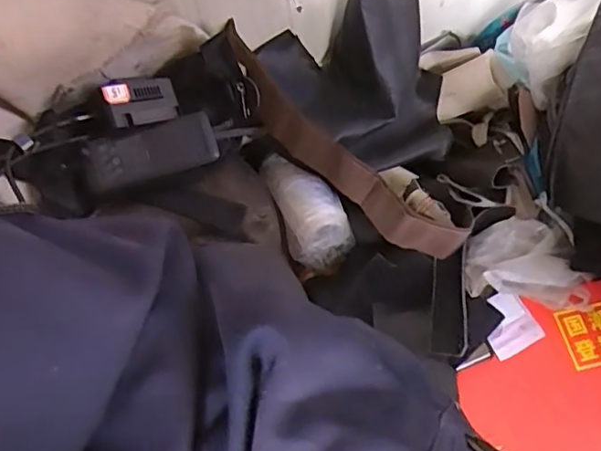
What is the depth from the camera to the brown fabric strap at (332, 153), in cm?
66.5
